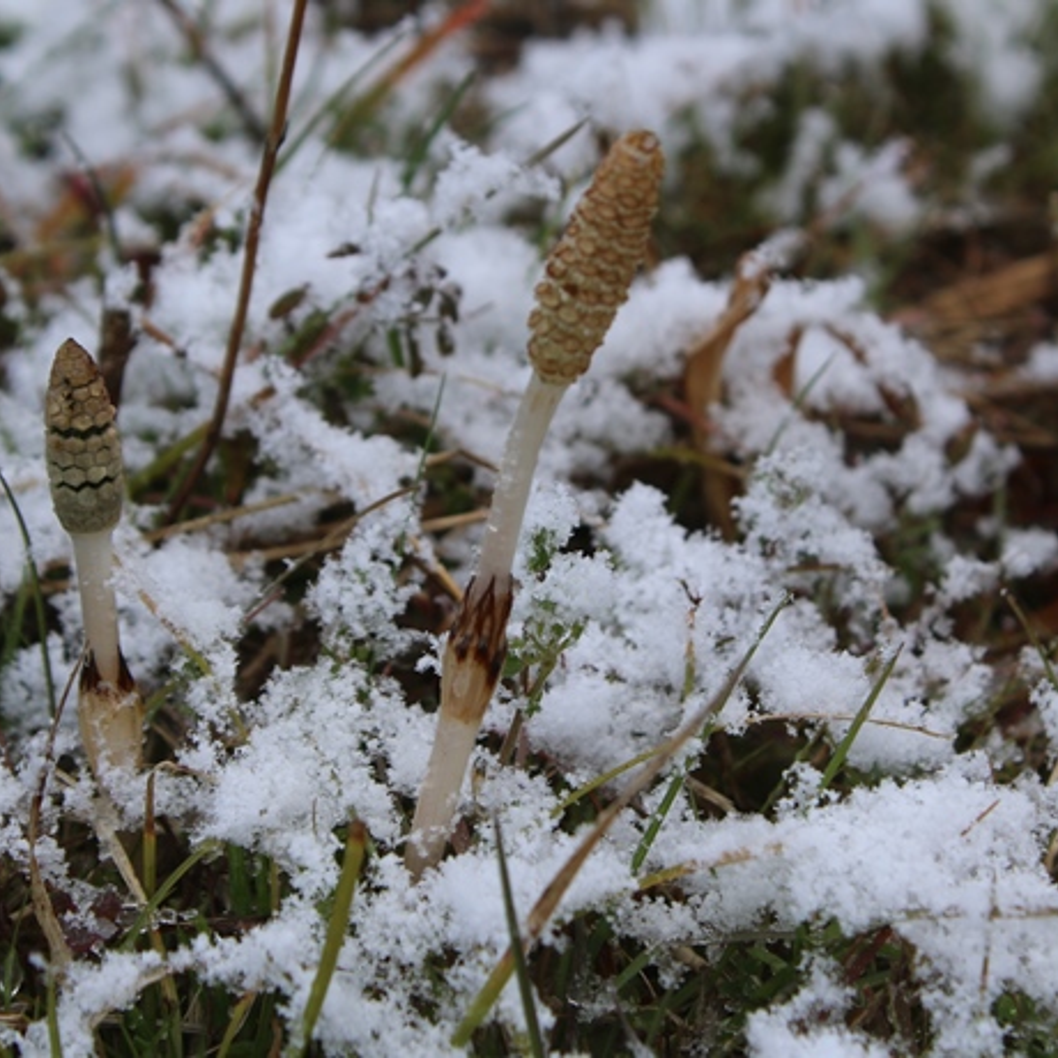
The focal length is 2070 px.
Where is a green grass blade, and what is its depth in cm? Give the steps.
Position in the image: (334, 928)
Edge pixels: (302, 1052), (362, 824)
Size in the image = sqrt((362 - 302)^2 + (1052 - 824)^2) = 236 px
True size ≈ 3.0 cm
Distance from the camera = focal length * true size / size in the image = 2070 * 3.0 / 236 = 26.3 cm
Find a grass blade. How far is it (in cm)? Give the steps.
Position in the image: (603, 831)
Edge pixels: (451, 1043), (787, 596)
Size in the image = sqrt((787 - 451)^2 + (1043 - 596)^2) = 559 px
True size ≈ 7.1 cm
Distance from the camera = focal length * true size / size in the image = 2070 * 7.1 / 559 = 26.3 cm
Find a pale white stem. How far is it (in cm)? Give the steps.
Position in the image: (104, 665)
Edge pixels: (93, 532), (106, 787)
Size in the image = sqrt((106 - 93)^2 + (787 - 532)^2) = 255 px
True size ≈ 3.6 cm
Distance from the camera = focal length * true size / size in the image = 2070 * 3.6 / 255 = 29.2 cm
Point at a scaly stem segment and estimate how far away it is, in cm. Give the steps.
Position in the image: (557, 366)
Edge pixels: (412, 870), (640, 132)
Size in the image = sqrt((640 - 412)^2 + (870 - 132)^2) = 772 px
True size ≈ 9.4 cm
Distance from the camera = focal length * true size / size in the image = 2070 * 9.4 / 772 = 25.2 cm
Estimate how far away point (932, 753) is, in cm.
30.6
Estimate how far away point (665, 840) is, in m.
0.29
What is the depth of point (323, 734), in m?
0.30
